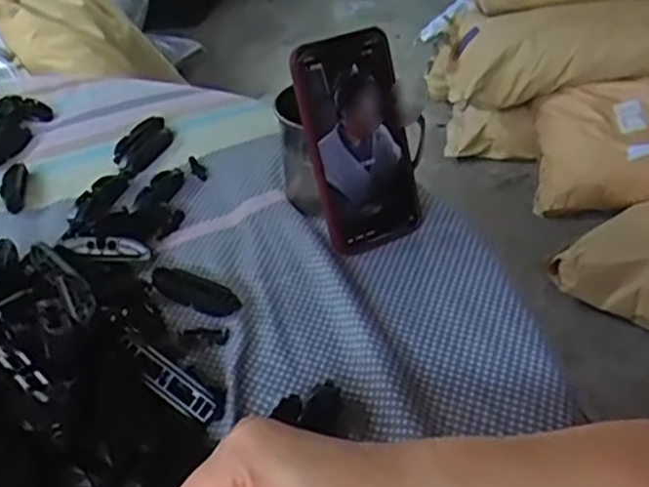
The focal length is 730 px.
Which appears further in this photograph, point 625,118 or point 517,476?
point 625,118

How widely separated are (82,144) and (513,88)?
172.2cm

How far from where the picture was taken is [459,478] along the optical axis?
31.6 centimetres

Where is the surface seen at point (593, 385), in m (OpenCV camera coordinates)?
(0.558, 0.293, 1.511)

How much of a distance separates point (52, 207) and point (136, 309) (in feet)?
0.635

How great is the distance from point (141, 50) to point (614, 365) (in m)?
1.744

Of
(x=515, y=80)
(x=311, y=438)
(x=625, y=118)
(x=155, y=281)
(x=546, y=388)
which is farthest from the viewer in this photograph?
(x=515, y=80)

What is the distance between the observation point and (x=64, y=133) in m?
0.770

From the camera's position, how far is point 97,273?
0.541m

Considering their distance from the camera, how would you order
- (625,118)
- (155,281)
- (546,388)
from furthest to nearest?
(625,118) > (155,281) > (546,388)

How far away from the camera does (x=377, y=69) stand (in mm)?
541

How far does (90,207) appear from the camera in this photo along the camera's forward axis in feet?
2.075

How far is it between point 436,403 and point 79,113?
565mm

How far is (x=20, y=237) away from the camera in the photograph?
0.614 meters

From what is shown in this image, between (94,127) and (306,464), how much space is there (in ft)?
1.886

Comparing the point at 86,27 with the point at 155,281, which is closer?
the point at 155,281

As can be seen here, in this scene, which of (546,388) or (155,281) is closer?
(546,388)

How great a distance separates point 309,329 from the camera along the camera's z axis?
0.500 meters

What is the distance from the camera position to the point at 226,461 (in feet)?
0.999

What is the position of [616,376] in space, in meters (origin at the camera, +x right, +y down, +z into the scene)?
(0.605, 0.275, 1.511)

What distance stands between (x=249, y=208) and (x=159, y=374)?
210mm

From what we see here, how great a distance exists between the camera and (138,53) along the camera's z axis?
240.3 centimetres

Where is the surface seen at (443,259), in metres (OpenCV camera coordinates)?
(0.091, 0.012, 0.557)
